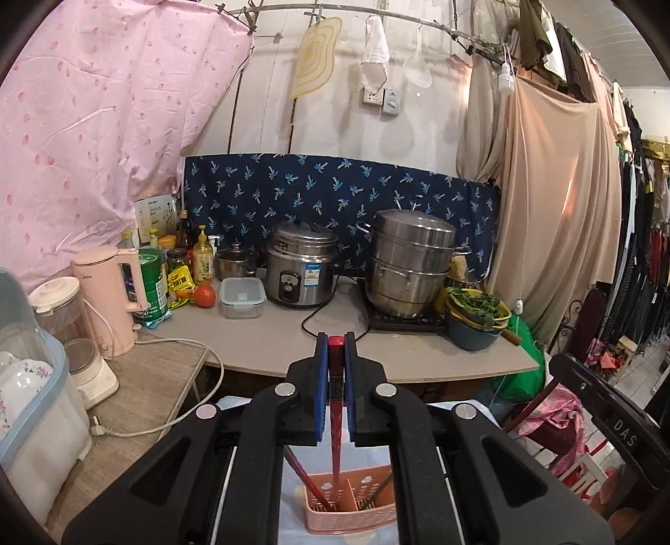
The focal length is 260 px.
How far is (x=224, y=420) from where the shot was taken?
6.4cm

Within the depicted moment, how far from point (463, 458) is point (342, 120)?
120.8 centimetres

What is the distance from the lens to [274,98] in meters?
0.952

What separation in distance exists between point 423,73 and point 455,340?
103.6 cm

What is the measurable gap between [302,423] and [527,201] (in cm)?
120.3

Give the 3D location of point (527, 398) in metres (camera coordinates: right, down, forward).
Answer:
(0.822, 0.542, 0.771)

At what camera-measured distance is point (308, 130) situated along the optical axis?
1.022m

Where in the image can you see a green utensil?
(377, 492)

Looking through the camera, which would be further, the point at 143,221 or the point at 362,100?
the point at 362,100

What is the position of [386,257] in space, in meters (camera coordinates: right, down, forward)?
(0.155, -0.045, 0.775)

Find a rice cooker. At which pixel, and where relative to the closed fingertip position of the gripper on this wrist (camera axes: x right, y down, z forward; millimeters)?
(302,271), offset (-107, -38, 686)

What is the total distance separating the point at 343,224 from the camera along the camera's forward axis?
3.514 feet

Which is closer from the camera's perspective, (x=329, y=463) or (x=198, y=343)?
(x=329, y=463)

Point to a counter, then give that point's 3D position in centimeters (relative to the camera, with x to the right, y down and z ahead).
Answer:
(268, 340), at (-18.9, 19.1, 69.0)

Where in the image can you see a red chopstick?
(335, 424)

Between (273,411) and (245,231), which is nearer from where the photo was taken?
(273,411)

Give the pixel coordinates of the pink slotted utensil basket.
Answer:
(352,514)

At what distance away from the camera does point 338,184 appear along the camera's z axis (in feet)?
3.287

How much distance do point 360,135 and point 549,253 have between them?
109.9 cm

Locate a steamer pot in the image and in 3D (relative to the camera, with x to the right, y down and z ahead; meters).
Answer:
(408, 264), at (0.217, -0.022, 0.745)

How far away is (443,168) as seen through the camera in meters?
1.112

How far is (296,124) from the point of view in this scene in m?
1.008

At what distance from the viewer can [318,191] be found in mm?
1012
